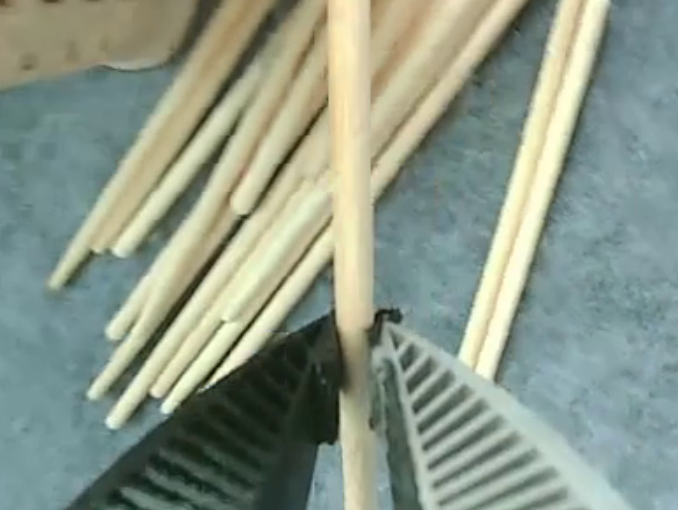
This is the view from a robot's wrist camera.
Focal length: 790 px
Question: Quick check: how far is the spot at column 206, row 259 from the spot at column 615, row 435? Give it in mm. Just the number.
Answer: 127

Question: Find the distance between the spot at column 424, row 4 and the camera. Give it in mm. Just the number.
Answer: 192

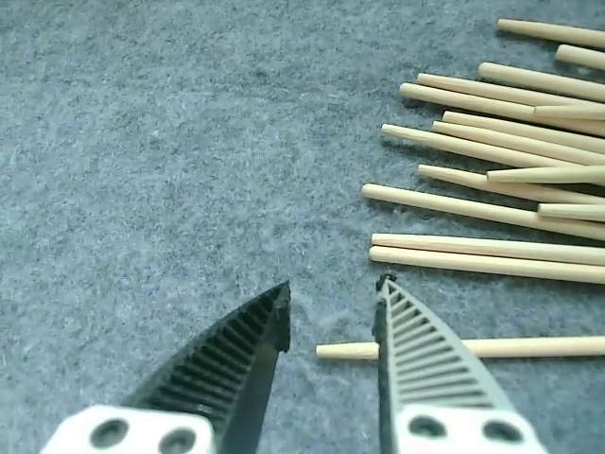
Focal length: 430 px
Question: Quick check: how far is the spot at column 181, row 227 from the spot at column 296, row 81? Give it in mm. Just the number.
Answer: 86

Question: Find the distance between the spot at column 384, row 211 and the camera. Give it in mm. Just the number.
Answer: 169

